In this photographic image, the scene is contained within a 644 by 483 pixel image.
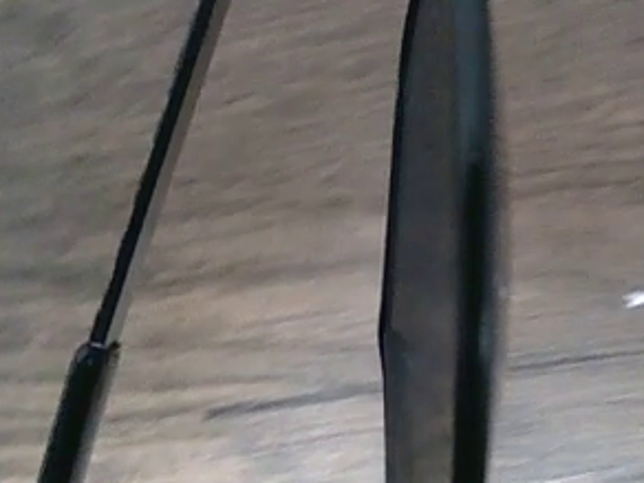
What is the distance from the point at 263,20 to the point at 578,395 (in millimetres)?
84

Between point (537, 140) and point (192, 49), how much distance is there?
0.201 ft

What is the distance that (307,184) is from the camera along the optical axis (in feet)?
0.505

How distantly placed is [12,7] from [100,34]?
1.8cm

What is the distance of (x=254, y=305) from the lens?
0.160m

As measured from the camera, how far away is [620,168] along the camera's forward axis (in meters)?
0.139

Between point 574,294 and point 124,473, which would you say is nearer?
point 574,294

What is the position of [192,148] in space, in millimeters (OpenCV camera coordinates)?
(-23, -16, 159)

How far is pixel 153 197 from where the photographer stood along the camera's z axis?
0.162m

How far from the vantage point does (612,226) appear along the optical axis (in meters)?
0.140

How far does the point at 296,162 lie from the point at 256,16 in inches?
1.00

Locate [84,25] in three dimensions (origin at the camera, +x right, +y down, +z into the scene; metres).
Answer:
(-0.042, -0.038, 0.162)

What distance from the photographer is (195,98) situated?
0.516 feet

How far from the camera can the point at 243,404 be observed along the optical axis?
16.3cm

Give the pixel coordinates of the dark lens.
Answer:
(442,276)

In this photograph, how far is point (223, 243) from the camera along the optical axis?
0.160m

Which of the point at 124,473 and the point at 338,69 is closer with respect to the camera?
the point at 338,69
